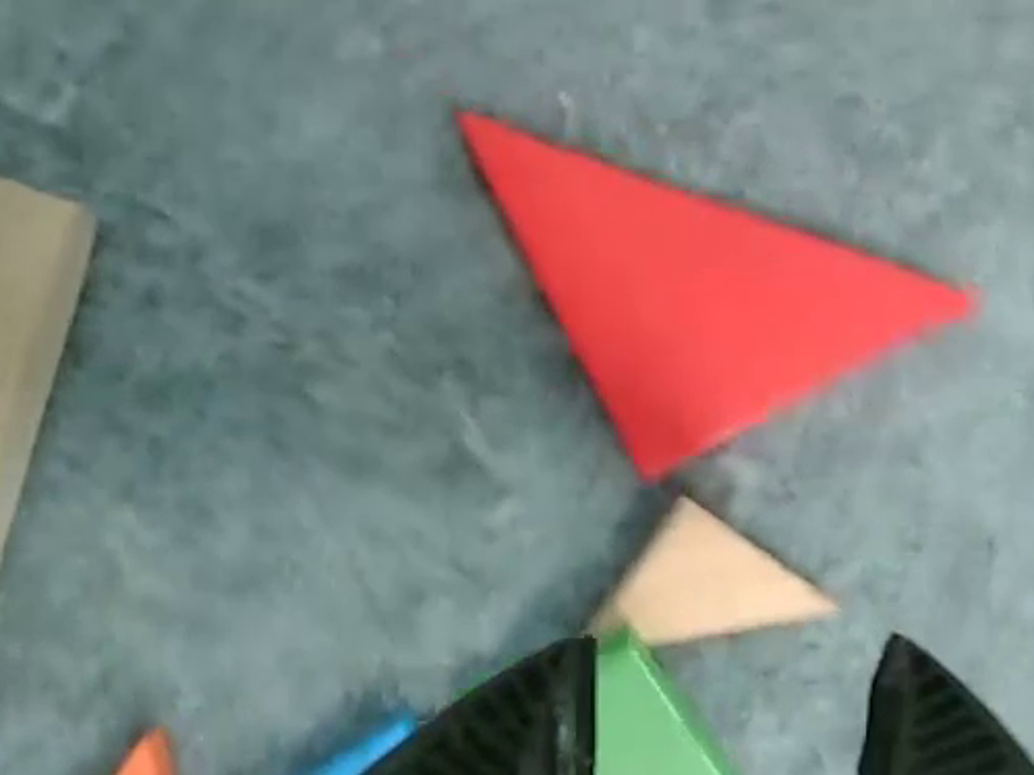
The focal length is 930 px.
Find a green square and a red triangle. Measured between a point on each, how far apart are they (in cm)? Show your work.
Green square: pixel (664, 769), depth ≈ 16.1 cm
Red triangle: pixel (705, 313), depth ≈ 16.1 cm
Difference in the image plane ≈ 7.9 cm
Depth difference = 16.1 - 16.1 = 0.0 cm
Distance = √(difference in the image plane² + depth difference²) = √(7.9² + 0.0²) = 7.9 cm
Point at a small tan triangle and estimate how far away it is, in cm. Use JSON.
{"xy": [701, 583], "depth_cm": 16.3}
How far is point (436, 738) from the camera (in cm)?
9.8
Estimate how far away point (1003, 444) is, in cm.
17.8
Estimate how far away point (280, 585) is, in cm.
16.5
